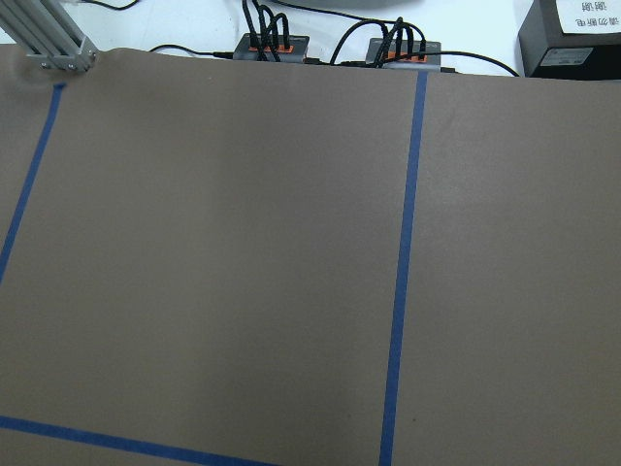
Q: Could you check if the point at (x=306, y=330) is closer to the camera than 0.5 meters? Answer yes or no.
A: yes
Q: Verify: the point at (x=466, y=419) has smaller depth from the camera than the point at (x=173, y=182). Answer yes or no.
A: yes
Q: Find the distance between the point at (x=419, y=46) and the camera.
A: 0.554 meters
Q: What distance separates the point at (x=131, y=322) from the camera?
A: 0.424 meters
